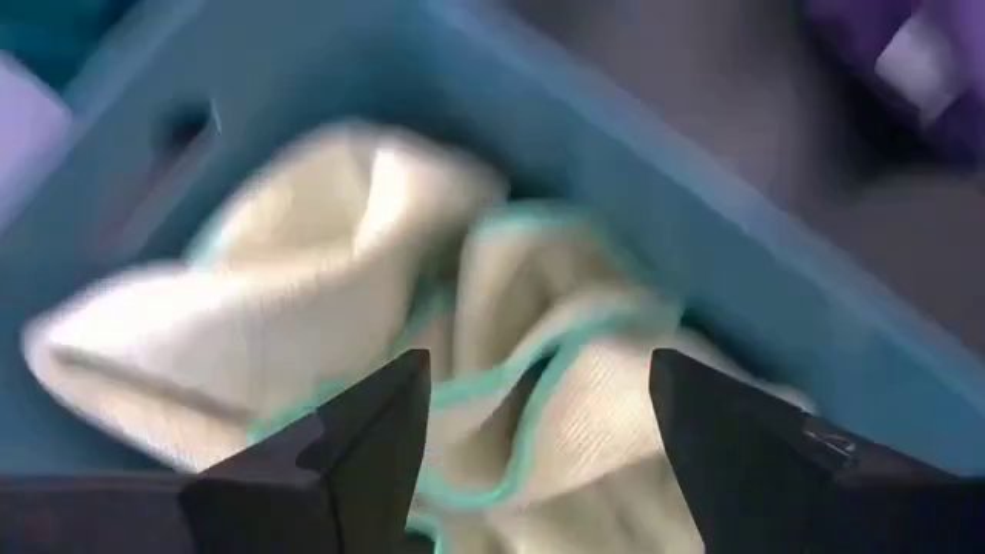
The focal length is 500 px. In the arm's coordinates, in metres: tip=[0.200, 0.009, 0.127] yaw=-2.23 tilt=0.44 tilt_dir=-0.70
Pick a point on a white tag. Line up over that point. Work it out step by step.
White tag: at (914, 63)
Where the gripper would land: (512, 345)
Error right in the image ≈ 0.171 m
Error up in the image ≈ 0.120 m
Image right, in the arm's axes = (cos(yaw), sin(yaw)) = (cos(-2.23), sin(-2.23)) = (-0.612, -0.790)
Image up, in the arm's axes = (-sin(yaw), cos(yaw)) = (0.790, -0.612)
Move = error right * image right + error up * image up = 0.171 * (-0.612, -0.790) + 0.120 * (0.790, -0.612) = (-0.010, -0.209) m
Goal = tip + move = (0.200, 0.009) + (-0.010, -0.209) = (0.190, -0.200) m
Length of the move = sqrt((-0.010)^2 + (-0.209)^2) = 0.209 m
Already lined up (within 0.02 m)? 0.209 >= 0.02, so no
